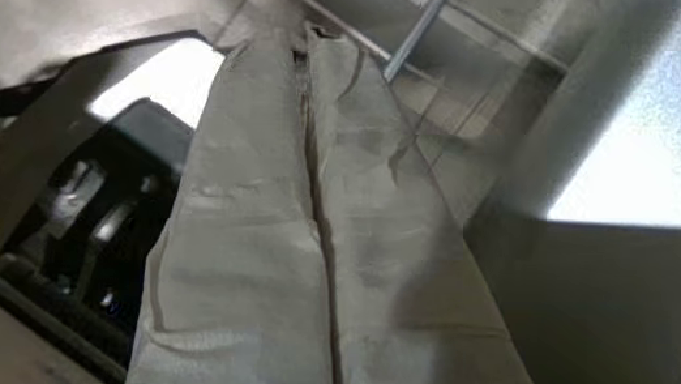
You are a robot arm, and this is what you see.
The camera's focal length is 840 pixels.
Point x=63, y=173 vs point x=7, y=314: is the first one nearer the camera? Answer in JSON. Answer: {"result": false}
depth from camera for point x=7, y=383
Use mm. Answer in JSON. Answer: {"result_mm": 362}
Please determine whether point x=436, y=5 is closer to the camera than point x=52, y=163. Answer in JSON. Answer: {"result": true}
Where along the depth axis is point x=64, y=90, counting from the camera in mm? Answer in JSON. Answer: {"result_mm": 954}
